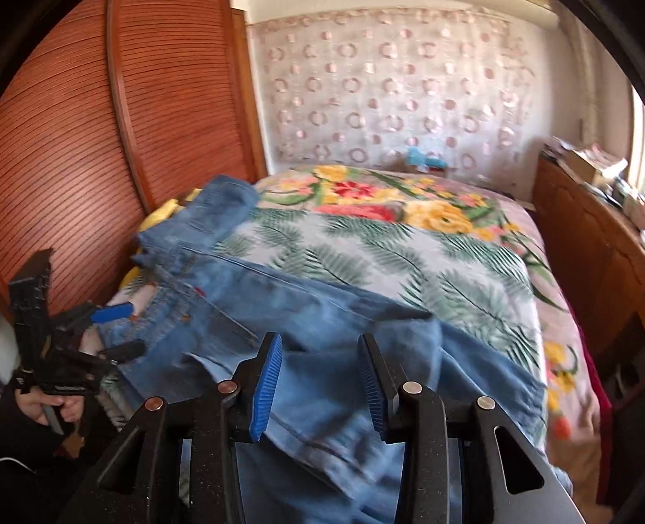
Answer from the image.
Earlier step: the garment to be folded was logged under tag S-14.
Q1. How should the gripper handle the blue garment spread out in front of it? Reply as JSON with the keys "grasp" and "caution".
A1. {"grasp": "pinch a free edge of the fabric between the gripper tips", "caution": "lift slowly and avoid catching the bedding underneath"}

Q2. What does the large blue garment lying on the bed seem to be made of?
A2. Denim fabric

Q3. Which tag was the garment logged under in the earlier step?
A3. The garment was logged under tag S-14.

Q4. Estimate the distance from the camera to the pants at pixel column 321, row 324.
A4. About 10.7 inches.

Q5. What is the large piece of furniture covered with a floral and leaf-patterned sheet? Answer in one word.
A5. Bed

